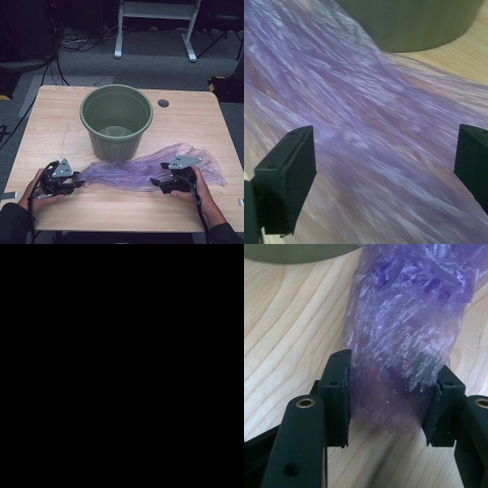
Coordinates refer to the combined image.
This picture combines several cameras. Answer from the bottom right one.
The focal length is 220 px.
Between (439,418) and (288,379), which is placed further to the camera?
(288,379)

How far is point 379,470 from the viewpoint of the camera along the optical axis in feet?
0.313

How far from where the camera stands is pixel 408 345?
0.075 meters

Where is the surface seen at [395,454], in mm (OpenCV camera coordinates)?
(13, 40, 98)

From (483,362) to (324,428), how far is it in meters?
0.094

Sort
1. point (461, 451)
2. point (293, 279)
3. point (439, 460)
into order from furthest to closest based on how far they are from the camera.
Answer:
point (293, 279) → point (439, 460) → point (461, 451)

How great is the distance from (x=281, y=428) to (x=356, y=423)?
0.047 metres

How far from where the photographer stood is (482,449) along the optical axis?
0.190 feet

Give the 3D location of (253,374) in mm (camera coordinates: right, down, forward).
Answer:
(-60, 5, 115)

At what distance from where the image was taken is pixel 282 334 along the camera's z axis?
0.126 m

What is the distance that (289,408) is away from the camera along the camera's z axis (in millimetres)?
69

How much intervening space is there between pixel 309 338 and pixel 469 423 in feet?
0.302

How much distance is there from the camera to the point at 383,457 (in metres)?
0.097

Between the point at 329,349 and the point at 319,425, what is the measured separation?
0.214 feet

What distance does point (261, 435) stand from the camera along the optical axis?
0.066 m

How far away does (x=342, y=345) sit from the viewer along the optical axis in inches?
4.81

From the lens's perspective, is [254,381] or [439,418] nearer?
[439,418]
